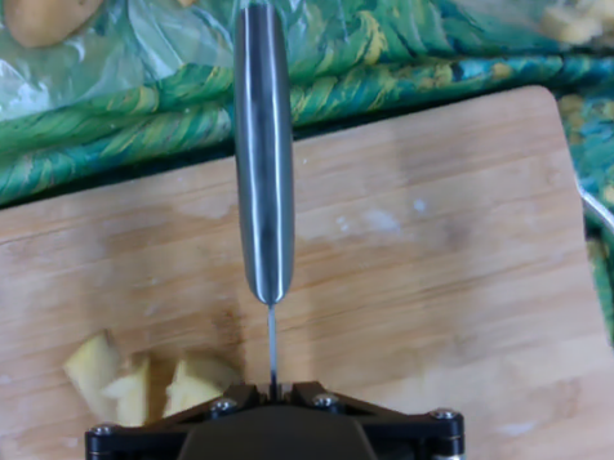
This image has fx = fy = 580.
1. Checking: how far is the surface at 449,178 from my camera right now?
about 31.2 centimetres
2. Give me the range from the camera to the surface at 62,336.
about 29.6 centimetres
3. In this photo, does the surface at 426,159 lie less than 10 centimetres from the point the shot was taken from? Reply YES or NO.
NO
